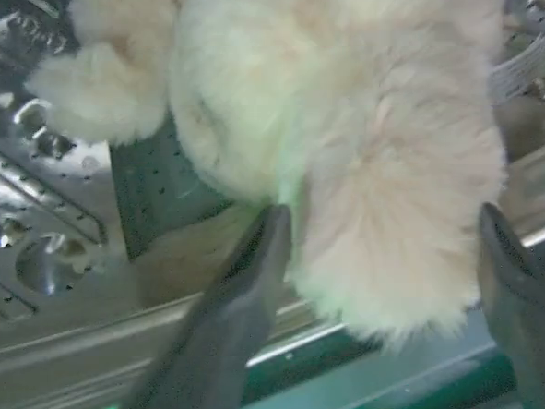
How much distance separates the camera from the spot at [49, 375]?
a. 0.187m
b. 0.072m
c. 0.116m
c
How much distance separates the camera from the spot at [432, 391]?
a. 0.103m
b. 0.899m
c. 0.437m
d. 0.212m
a
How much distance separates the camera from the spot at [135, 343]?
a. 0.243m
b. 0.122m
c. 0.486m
b
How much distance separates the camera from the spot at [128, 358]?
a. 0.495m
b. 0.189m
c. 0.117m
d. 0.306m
c
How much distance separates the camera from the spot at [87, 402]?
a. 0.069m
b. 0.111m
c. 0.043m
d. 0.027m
b
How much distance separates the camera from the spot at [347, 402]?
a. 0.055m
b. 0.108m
b
